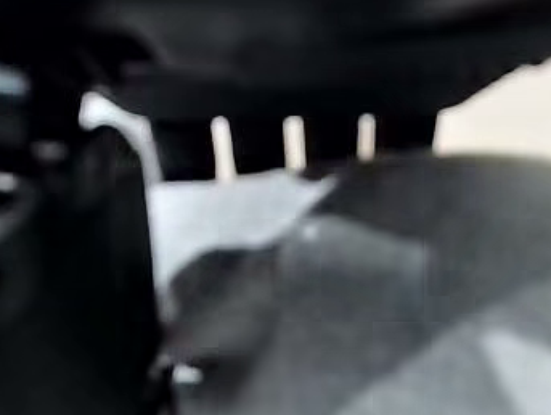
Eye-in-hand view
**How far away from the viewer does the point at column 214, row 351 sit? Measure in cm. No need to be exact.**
Roughly 10 cm.

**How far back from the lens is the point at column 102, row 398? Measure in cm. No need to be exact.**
Depth: 9 cm.

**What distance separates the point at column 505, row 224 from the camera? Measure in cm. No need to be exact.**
9 cm, roughly.

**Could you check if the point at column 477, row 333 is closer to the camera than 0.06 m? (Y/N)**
N

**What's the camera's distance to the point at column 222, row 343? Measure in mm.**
Close to 97 mm.

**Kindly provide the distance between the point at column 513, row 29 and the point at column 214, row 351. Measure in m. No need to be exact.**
Around 0.08 m, point to point.

